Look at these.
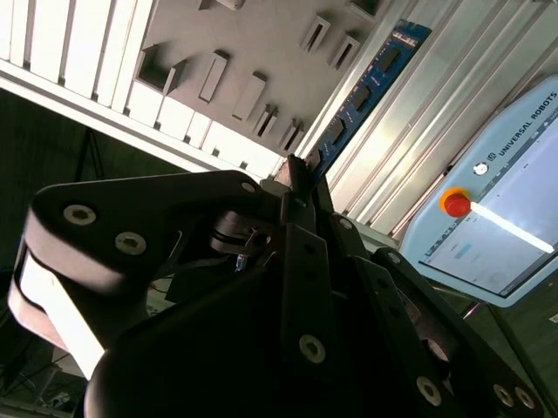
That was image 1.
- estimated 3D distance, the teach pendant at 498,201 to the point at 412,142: 0.137 m.
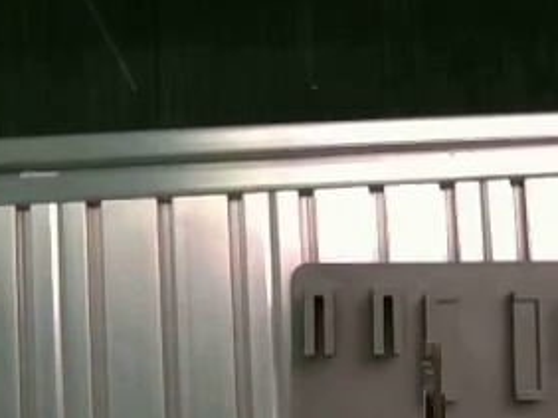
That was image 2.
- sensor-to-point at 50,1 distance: 1.338 m.
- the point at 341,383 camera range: 0.420 m.
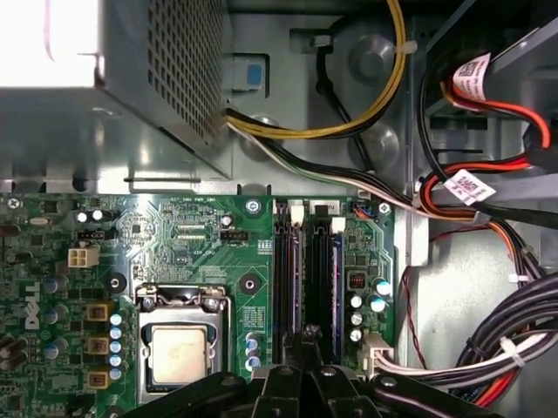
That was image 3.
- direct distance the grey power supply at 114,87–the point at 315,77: 0.166 m.
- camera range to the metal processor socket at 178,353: 0.185 m.
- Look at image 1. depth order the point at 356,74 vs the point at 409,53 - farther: The point at 356,74.
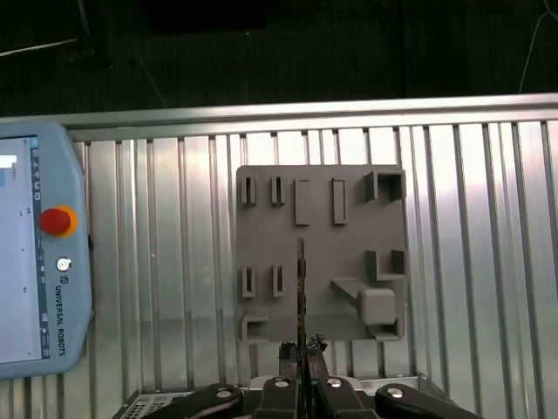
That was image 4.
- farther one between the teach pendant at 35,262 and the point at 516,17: The point at 516,17.
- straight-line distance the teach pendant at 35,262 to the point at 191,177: 0.205 m.
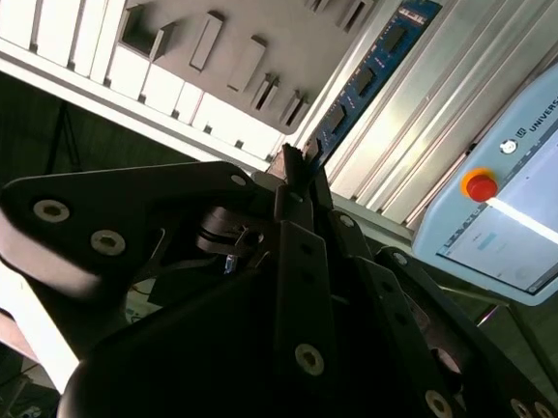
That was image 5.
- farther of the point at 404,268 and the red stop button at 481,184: The red stop button at 481,184.
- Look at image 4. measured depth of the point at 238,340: 0.426 m.
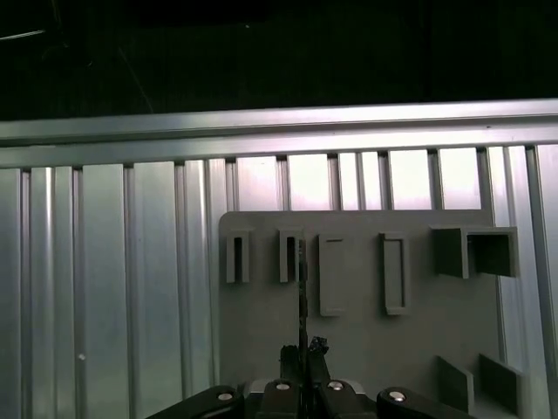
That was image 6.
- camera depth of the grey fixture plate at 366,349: 0.254 m.
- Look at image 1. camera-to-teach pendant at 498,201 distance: 0.439 m.
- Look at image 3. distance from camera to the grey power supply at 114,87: 0.055 m.
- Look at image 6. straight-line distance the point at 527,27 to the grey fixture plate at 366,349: 1.338 m.
